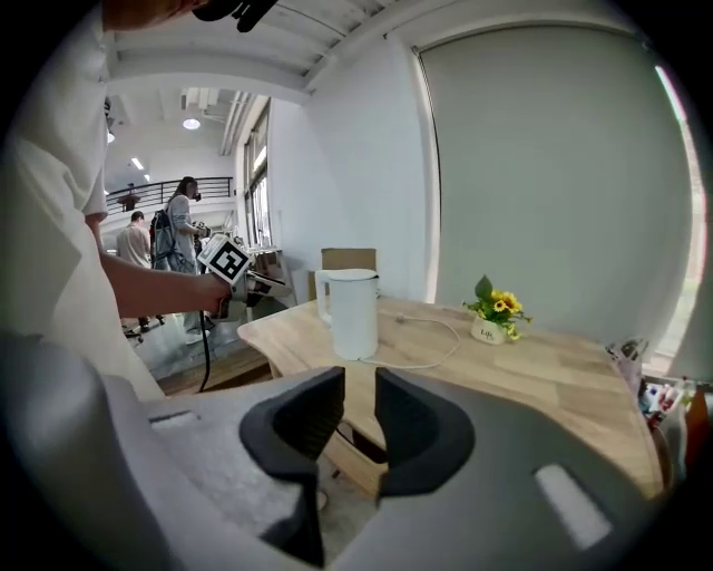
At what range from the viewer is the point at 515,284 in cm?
69.6

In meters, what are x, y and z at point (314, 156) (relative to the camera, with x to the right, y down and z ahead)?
(-0.418, -1.229, 1.372)

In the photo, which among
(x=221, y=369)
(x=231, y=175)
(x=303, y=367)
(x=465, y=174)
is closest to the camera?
(x=303, y=367)

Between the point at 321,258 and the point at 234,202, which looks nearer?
the point at 321,258

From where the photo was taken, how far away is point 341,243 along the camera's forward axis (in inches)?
53.47

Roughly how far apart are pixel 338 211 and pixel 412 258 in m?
0.757

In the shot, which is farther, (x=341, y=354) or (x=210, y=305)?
(x=341, y=354)

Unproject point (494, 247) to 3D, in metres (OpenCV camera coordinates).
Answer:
(0.723, -0.197, 0.742)

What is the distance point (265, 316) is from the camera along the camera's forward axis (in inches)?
73.46

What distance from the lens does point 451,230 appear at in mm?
882

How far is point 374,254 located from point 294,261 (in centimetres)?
130.9

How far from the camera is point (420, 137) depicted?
2.338 ft

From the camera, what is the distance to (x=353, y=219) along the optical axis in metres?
1.207

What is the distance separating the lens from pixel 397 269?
1039mm

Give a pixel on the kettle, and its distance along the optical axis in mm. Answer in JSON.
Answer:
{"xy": [354, 313], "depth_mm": 431}

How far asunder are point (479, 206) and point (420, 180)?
35.2 cm

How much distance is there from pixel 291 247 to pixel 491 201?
2065mm

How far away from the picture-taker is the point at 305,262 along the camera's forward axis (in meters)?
1.854
